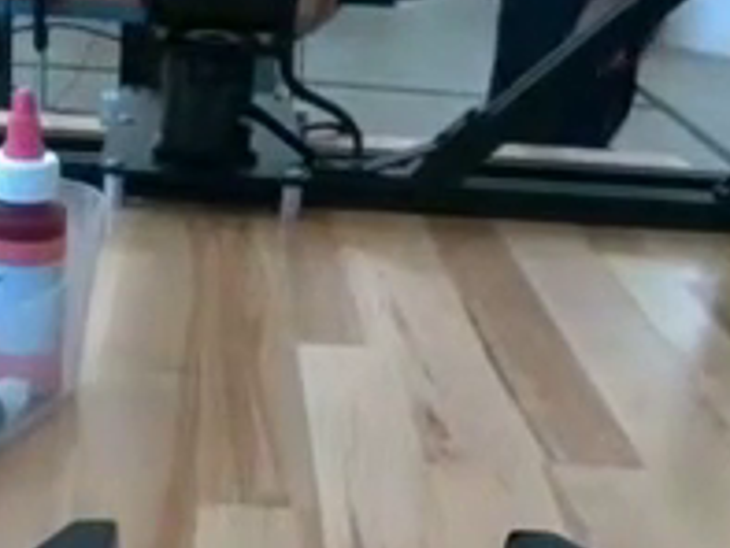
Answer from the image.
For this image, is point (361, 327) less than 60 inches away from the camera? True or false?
true
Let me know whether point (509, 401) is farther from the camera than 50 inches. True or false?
false
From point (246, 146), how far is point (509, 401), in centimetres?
29.9 centimetres
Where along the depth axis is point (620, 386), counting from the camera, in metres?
0.590 metres
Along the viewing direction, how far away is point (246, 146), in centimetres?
78.3 centimetres
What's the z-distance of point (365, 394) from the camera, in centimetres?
55.4 centimetres
